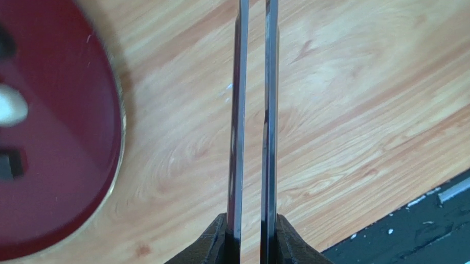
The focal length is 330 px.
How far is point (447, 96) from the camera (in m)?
0.33
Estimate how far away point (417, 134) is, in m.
0.34
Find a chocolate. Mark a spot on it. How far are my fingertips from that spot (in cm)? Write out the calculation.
Where the fingertips would meet: pixel (251, 222), depth ≈ 14.9 cm
Chocolate: pixel (1, 162), depth ≈ 29.1 cm
Ahead = object depth − fingertip depth = 29.1 − 14.9 = 14.2 cm
Right of the fingertips ≈ -22.2 cm
Down from the fingertips ≈ -3.5 cm
Straight-line distance = √(ahead² + right² + down²) = √(14.2² + (-22.2)² + (-3.5)²) = 26.6 cm
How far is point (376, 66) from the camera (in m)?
0.31
